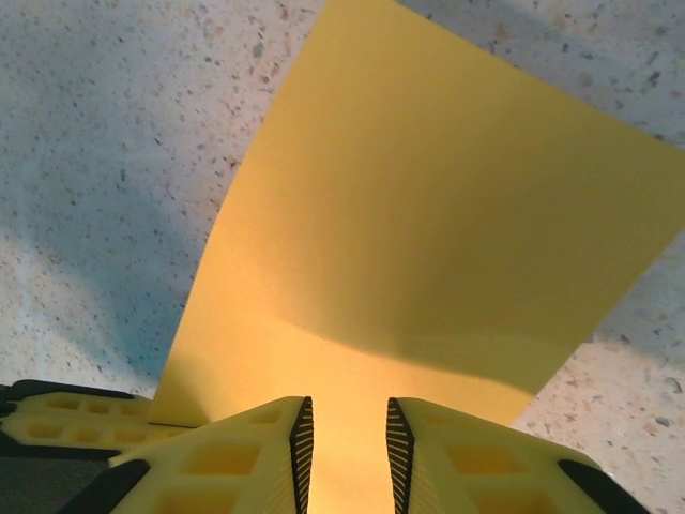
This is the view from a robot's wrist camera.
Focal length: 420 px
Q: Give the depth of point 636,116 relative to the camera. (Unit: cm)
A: Roughly 9.7 cm from the viewpoint.
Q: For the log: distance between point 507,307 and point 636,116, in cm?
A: They're about 5.4 cm apart.
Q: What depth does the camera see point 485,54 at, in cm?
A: 10.6 cm, roughly.
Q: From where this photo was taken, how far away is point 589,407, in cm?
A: Depth: 11.4 cm.
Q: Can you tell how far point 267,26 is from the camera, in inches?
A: Depth: 5.4 in.
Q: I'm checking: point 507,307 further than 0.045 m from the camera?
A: Yes.
